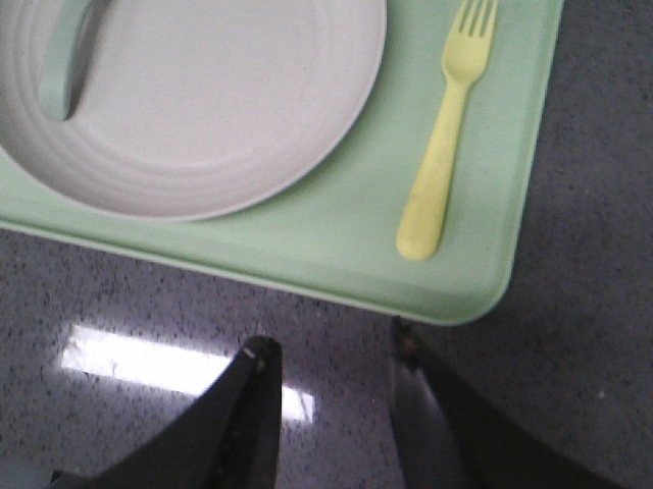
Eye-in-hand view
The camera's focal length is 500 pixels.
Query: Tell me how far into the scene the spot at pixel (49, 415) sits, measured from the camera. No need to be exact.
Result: about 26 cm
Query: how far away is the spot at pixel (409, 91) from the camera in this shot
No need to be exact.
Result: about 28 cm
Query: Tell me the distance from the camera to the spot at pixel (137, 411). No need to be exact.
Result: about 26 cm
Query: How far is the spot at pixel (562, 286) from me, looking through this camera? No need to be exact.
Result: about 27 cm
